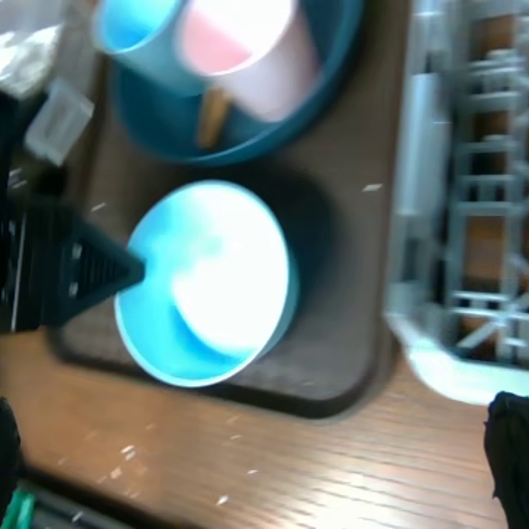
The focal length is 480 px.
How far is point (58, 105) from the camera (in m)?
0.252
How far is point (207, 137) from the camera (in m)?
0.372
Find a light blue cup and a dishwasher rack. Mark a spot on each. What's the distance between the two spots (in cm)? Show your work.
Light blue cup: at (204, 315), depth: about 33.2 cm
Dishwasher rack: at (485, 174), depth: about 27.0 cm
Offset in the image plane: about 18.6 cm
Depth offset = 33.2 - 27.0 = 6.2 cm
Straight-line distance = sqrt(offset in the image plane^2 + depth offset^2) = sqrt(18.6^2 + 6.2^2) = 19.6 cm
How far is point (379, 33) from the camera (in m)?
0.333
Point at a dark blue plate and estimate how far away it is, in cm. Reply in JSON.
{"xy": [159, 115], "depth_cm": 39.1}
